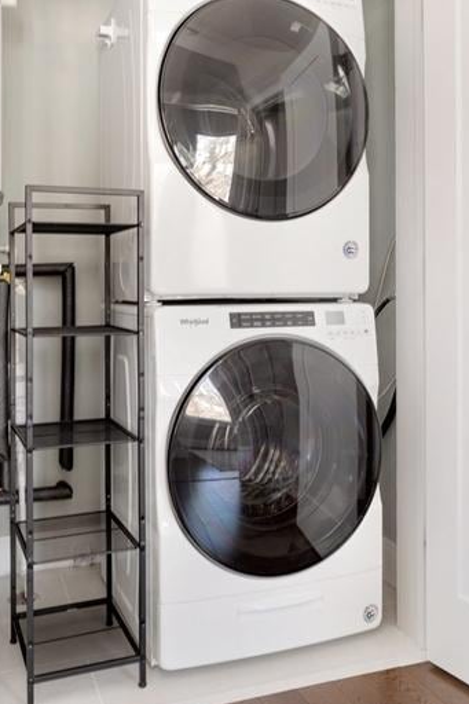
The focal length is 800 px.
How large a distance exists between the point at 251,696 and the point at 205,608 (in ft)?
0.77

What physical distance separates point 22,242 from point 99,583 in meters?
1.19

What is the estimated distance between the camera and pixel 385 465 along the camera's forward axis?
9.47 ft

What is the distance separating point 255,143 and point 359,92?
37 centimetres

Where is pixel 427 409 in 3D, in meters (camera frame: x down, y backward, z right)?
(0.16, -2.19, 0.53)

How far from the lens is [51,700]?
2.06 metres

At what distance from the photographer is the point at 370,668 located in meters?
2.16

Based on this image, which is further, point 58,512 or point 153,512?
point 58,512

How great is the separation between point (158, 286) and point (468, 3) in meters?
1.06

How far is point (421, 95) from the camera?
2152mm

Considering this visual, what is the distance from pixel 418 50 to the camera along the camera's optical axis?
216 centimetres

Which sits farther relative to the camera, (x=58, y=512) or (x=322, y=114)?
(x=58, y=512)

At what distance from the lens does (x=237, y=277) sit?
2.08m

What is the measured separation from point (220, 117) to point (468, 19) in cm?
67

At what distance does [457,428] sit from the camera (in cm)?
206

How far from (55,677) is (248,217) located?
1221 millimetres

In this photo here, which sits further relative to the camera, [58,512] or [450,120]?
[58,512]

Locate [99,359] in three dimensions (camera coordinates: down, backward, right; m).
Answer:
(0.02, -2.96, -0.49)

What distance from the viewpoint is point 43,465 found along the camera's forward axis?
2954 millimetres

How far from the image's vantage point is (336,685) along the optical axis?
2089mm

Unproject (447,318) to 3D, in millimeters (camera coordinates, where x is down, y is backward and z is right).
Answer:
(-88, -2075, 560)
